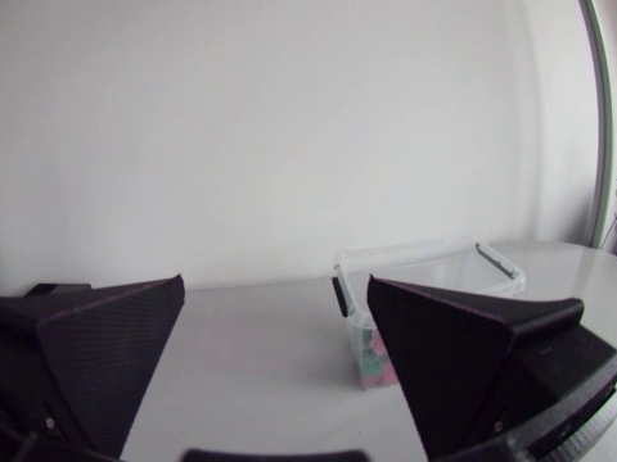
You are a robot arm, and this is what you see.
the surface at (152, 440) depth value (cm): 30.5
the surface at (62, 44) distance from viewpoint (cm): 44.7
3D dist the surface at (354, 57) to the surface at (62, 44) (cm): 79.4
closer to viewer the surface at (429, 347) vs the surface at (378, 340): surface at (429, 347)
